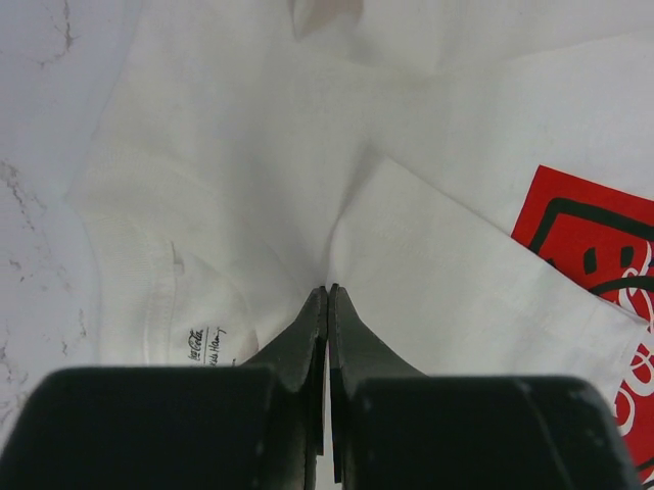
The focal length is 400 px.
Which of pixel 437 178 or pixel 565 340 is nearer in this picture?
pixel 437 178

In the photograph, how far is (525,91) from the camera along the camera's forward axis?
0.512ft

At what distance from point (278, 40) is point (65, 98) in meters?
0.074

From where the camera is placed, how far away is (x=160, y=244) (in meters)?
0.156

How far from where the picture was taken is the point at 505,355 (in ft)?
0.655

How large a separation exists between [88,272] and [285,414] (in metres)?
0.143

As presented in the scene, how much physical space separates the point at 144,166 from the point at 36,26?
51mm

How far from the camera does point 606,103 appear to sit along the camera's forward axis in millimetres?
163

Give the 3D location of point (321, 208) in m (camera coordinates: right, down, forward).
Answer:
(-0.004, -0.015, 0.161)

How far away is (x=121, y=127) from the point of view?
0.138 meters

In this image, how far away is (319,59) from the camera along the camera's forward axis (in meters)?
0.140

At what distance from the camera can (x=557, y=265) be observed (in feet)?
0.619

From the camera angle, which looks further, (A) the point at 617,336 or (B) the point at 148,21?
(A) the point at 617,336

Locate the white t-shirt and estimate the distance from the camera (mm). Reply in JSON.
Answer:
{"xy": [255, 154], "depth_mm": 149}

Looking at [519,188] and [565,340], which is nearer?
[519,188]

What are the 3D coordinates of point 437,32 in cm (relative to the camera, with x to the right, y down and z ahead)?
(3.8, -7.7, 14.2)

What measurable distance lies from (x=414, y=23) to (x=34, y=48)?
0.125 m

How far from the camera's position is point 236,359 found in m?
0.178
